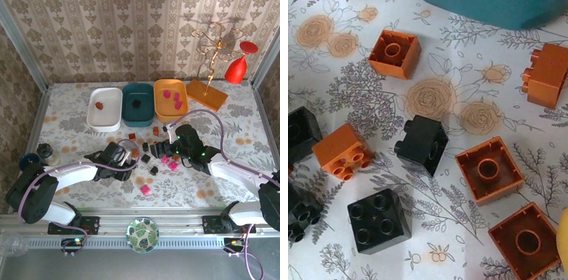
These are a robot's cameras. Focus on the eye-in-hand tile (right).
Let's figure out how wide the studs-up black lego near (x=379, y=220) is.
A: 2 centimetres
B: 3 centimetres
B
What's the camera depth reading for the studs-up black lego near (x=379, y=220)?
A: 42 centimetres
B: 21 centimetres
B
